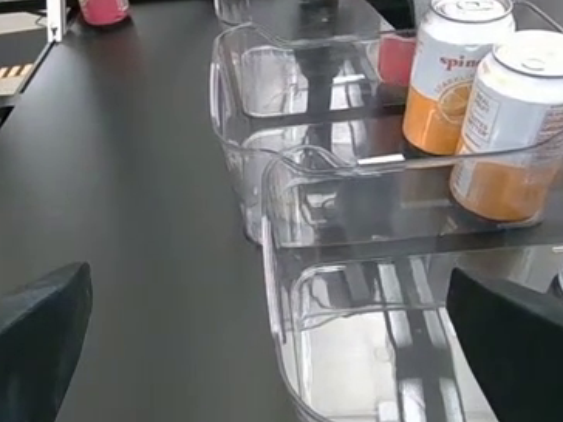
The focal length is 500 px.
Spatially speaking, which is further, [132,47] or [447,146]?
[132,47]

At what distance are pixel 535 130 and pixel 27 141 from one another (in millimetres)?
456

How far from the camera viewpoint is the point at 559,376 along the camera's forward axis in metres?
0.082

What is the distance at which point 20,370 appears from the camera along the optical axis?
74 millimetres

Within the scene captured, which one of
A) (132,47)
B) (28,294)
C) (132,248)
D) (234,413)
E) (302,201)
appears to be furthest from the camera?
(132,47)

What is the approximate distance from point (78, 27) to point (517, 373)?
73.9cm

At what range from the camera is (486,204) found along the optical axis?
14.86 inches

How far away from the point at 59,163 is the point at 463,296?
0.448 meters

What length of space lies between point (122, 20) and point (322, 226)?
49.0cm

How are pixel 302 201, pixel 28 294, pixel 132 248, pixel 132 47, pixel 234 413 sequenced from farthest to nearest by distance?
pixel 132 47 → pixel 132 248 → pixel 302 201 → pixel 234 413 → pixel 28 294

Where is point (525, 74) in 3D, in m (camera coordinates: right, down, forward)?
(0.143, -0.081, 0.312)

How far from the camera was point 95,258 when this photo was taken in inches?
15.09

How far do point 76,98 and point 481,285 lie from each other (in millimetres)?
546

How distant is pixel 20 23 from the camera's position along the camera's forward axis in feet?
8.723

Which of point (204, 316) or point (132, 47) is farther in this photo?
point (132, 47)

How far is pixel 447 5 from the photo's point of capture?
37.4cm

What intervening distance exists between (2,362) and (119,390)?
0.263 meters

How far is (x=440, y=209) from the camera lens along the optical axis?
39.6cm

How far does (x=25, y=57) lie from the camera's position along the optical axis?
7.752 feet

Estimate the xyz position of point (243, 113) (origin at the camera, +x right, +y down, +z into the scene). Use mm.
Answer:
(-38, -96, 490)

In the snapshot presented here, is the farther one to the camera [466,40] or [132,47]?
[132,47]

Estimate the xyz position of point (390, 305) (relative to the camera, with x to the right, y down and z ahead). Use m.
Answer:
(0.071, 0.062, 0.345)

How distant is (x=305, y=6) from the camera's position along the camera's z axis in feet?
2.207
